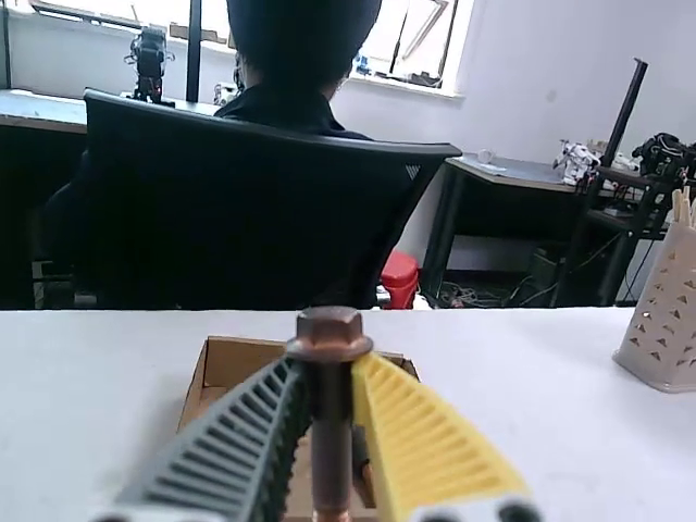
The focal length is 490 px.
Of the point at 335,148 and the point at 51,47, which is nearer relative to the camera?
the point at 335,148

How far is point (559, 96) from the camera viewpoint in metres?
2.161

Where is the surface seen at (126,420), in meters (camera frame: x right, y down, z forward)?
(-0.155, 0.112, 0.347)

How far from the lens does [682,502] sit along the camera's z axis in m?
0.347

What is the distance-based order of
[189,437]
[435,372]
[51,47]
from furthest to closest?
[51,47], [435,372], [189,437]

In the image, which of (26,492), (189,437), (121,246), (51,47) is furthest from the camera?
(51,47)

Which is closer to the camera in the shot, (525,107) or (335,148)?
(335,148)

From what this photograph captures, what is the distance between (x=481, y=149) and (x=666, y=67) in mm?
904

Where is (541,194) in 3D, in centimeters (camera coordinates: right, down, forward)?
(81.4, -28.1, 207.4)

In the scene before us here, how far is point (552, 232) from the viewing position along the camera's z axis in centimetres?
217.8

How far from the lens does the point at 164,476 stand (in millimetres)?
85

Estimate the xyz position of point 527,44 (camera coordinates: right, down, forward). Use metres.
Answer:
(0.757, -0.910, 2.071)

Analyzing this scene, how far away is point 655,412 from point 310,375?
0.462m

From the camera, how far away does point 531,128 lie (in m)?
2.183

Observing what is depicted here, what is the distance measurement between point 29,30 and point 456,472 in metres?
2.221

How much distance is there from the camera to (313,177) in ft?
2.069

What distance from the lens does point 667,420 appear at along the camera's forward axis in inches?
17.67

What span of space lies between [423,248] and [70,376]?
6.268 ft

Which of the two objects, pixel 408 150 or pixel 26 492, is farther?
pixel 408 150

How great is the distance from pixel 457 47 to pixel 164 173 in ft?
5.900

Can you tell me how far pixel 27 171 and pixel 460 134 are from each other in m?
1.608

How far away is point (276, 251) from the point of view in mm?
695

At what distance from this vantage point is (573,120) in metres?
2.202
